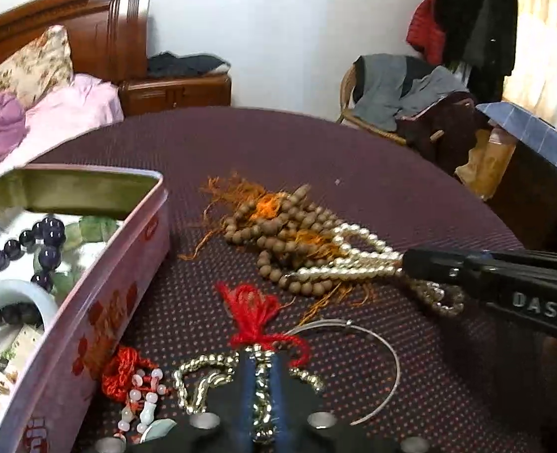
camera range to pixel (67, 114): 35.3 inches
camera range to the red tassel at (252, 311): 6.0 inches
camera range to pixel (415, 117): 50.4 inches
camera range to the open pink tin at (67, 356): 3.4 inches
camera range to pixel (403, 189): 12.1 inches
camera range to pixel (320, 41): 68.6 inches
